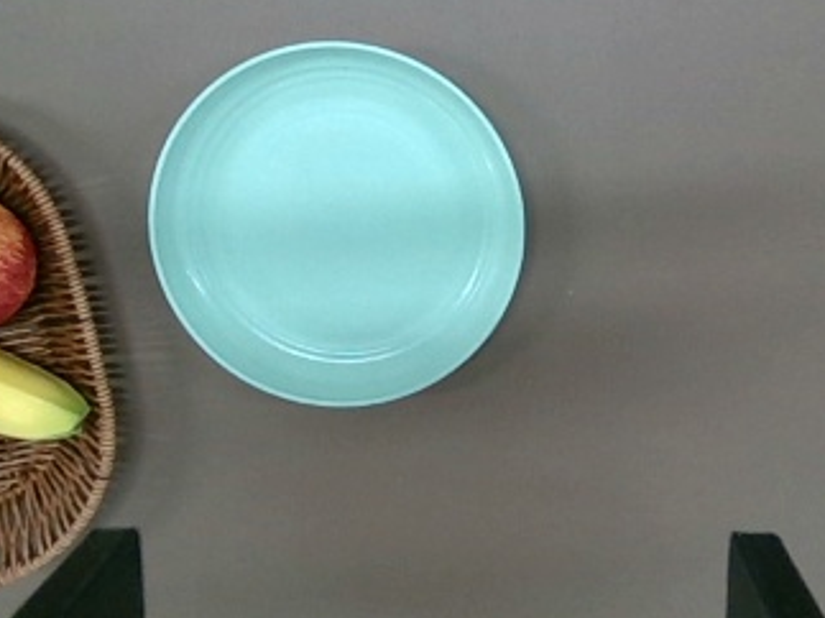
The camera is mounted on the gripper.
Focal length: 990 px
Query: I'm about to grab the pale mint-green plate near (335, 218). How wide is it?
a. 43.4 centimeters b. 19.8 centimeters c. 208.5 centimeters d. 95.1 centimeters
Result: b. 19.8 centimeters
